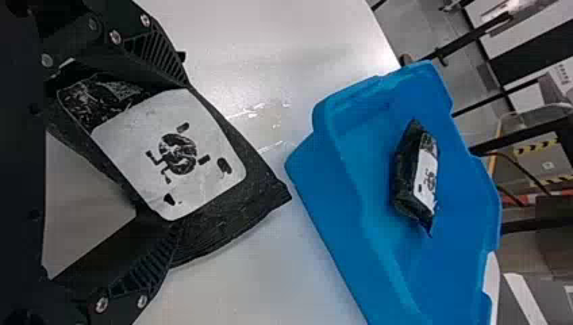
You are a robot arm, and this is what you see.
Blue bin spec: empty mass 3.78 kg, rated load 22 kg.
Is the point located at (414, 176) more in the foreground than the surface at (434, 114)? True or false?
true

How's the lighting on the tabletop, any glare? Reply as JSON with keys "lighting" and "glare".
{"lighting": "bright", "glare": true}

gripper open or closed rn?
Open, around the packet

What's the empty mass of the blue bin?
The blue bin's empty mass is 3.78 kg.

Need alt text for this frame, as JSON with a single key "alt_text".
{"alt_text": "Wrist camera view of a black gripper at a black packet with a white label, beside a blue bin holding another labelled black packet."}

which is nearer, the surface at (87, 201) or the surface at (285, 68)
The surface at (87, 201).

